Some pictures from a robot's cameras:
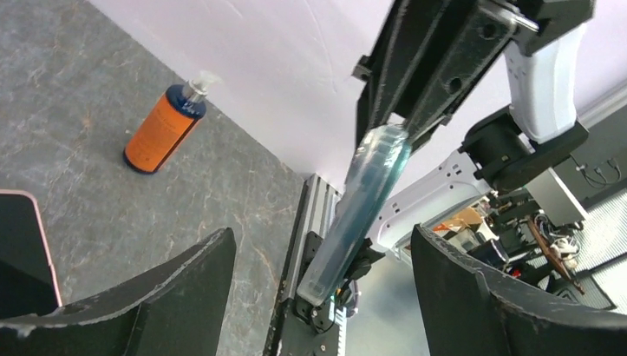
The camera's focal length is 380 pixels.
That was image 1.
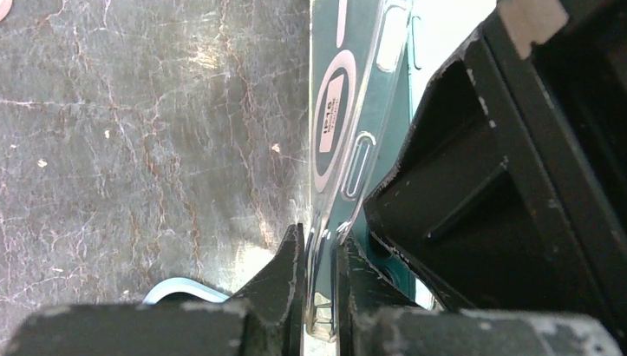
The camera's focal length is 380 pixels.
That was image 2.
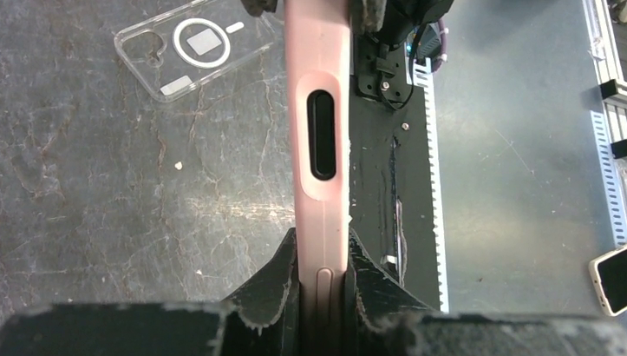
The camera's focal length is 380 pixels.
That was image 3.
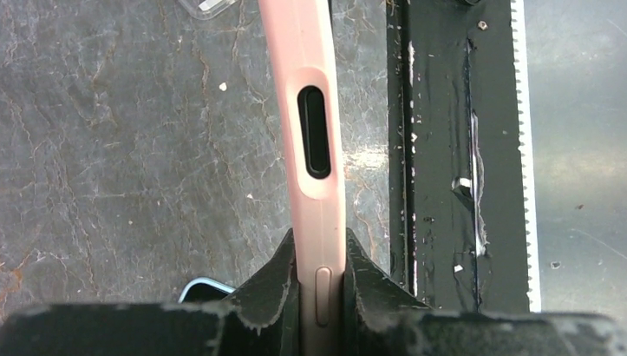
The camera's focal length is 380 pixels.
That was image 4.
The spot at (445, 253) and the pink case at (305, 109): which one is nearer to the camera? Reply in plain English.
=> The closer one is the pink case at (305, 109).
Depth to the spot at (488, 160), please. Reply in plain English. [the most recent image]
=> The camera is 355 millimetres from the spot at (488, 160).
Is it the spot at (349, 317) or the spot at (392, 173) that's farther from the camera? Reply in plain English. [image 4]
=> It would be the spot at (392, 173).
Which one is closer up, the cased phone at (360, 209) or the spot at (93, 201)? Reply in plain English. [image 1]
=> Closer: the cased phone at (360, 209)
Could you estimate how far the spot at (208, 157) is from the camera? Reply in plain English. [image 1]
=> I'd say 680 millimetres.
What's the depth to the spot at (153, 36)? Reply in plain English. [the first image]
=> It's 764 millimetres away.
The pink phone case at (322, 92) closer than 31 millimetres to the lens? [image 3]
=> No
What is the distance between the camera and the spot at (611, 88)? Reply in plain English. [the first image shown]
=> Roughly 754 millimetres from the viewpoint.
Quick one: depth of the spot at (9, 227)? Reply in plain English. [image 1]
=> About 379 millimetres.
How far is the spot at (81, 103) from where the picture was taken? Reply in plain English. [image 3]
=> Its depth is about 332 millimetres.
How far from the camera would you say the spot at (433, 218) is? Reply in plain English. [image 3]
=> Close to 438 millimetres.
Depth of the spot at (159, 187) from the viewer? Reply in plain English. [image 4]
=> Roughly 312 millimetres from the viewpoint.
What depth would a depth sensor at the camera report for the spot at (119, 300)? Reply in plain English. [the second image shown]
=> Around 168 millimetres.
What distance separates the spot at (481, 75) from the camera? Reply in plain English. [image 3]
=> Approximately 538 millimetres.
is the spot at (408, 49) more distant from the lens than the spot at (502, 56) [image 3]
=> No
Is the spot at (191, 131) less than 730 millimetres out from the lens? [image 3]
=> Yes
